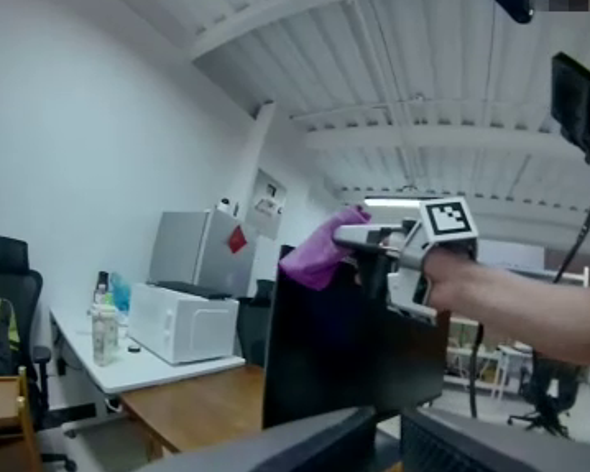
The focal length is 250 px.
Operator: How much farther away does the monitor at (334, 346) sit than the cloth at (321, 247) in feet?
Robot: about 0.2 feet
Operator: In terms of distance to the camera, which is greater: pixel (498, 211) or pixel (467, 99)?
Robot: pixel (498, 211)
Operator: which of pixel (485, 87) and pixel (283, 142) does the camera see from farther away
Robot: pixel (283, 142)
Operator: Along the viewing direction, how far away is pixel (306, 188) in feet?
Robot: about 9.7 feet
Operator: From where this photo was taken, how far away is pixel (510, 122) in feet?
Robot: about 5.2 feet
